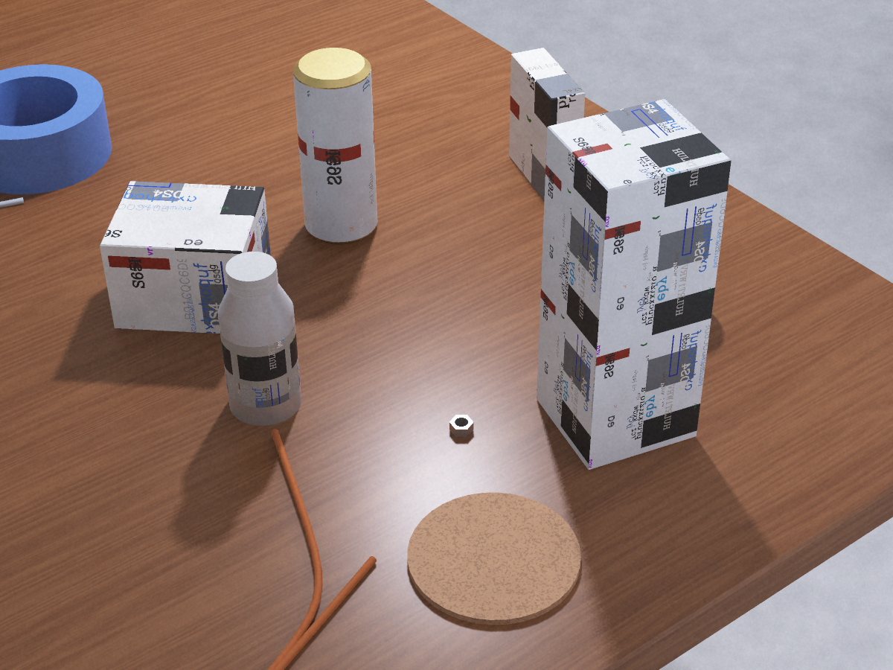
Of the spot at pixel (562, 60) and the nut near (461, 422), the camera is closer to the nut near (461, 422).
In camera coordinates, the spot at pixel (304, 131) has a depth of 105.5cm.
Depth comparison of the box near (628, 278) and the can near (336, 144): the farther is the can.
In camera coordinates, the spot at pixel (872, 123) has a depth of 253.1cm.
The spot at pixel (154, 225) appears at a camera distance of 100.6cm.
The image puts the spot at pixel (209, 656) at a depth of 81.2cm.
A straight line from the can near (336, 144) to the box near (628, 278) would be 29.1cm long.
